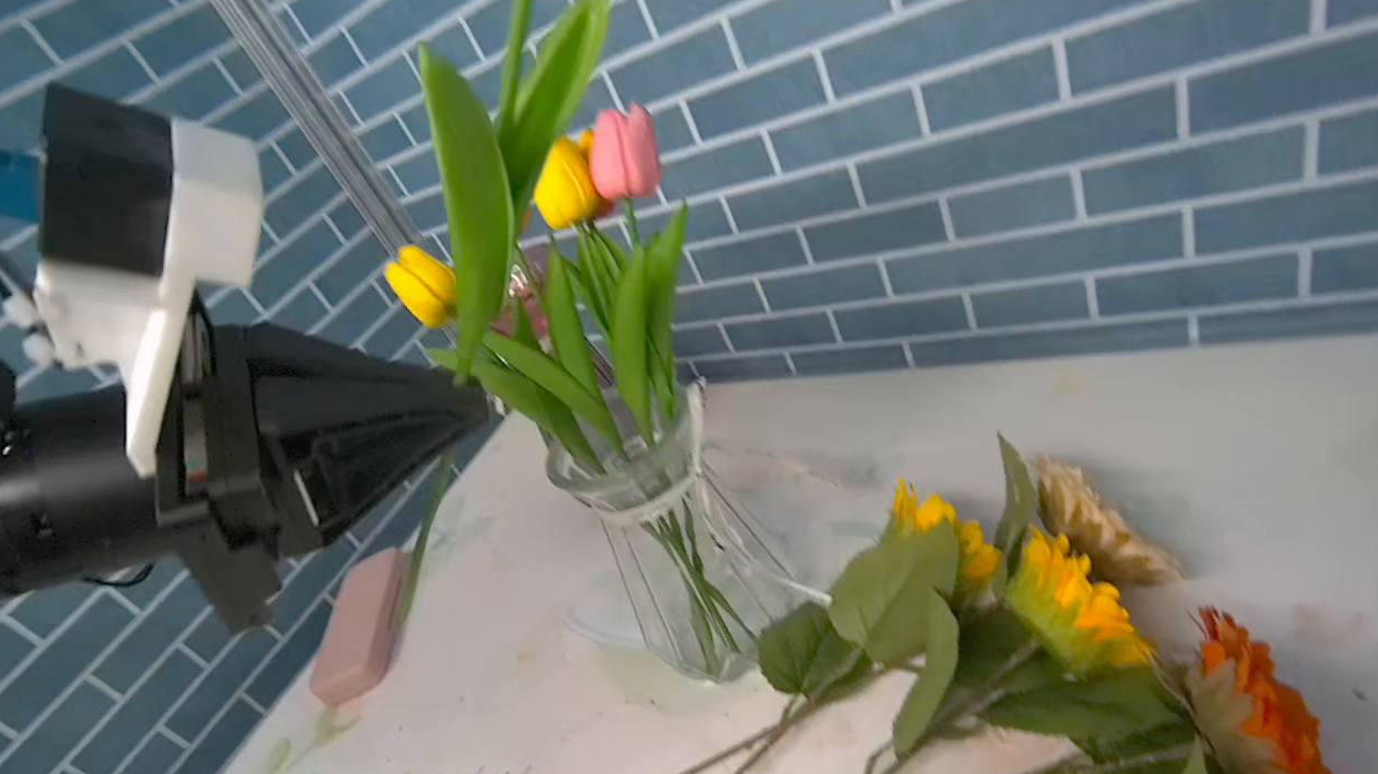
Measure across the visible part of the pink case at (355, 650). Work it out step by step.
Physical size ≈ 15.9 cm
Edge pixels: (334, 707), (396, 546)
Apparent size = sqrt((396 - 334)^2 + (707 - 546)^2) = 173 px
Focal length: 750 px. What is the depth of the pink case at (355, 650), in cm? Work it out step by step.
Distance = focal length * physical size / apparent size = 750 * 15.9 / 173 = 68.9 cm
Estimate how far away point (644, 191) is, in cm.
39.1
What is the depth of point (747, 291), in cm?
72.0
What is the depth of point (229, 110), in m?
0.746
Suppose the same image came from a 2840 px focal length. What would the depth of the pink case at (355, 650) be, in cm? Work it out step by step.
Distance = focal length * physical size / apparent size = 2840 * 15.9 / 173 = 261.0 cm
